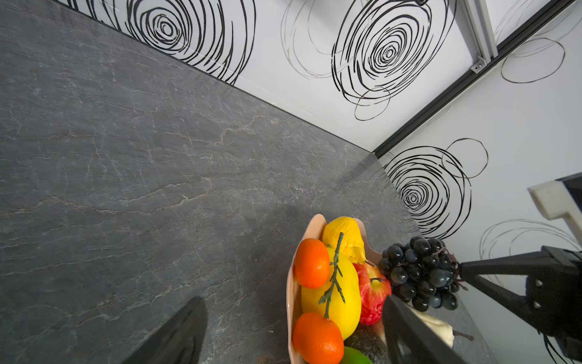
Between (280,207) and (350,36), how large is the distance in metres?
0.414

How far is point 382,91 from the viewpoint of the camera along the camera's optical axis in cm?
64.3

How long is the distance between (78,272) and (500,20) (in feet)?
3.080

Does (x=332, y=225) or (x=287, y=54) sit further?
(x=287, y=54)

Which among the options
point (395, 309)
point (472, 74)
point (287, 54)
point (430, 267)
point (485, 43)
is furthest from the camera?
point (472, 74)

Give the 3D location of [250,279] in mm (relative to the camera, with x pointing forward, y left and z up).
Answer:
(243, 45, -102)

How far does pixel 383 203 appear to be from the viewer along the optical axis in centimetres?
60.7

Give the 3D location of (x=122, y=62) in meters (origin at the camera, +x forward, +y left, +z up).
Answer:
(0.305, 0.234, 0.155)

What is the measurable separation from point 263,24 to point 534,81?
2.414 feet

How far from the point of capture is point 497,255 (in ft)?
1.890

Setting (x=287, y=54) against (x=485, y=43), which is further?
(x=485, y=43)

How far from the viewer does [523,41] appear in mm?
602

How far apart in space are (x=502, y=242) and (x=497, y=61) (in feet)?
1.632

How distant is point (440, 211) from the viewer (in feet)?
2.273

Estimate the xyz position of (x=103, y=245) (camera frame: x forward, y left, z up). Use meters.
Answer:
(0.183, 0.156, -0.049)

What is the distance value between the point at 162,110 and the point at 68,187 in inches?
5.80

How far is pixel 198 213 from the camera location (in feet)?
0.819

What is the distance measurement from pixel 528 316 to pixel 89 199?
432mm

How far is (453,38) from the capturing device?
1.869ft

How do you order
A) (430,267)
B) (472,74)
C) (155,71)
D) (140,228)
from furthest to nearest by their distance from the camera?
1. (472,74)
2. (155,71)
3. (430,267)
4. (140,228)

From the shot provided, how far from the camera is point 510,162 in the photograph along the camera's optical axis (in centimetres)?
58.5

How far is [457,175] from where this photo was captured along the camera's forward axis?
0.673m

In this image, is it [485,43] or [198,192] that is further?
[485,43]
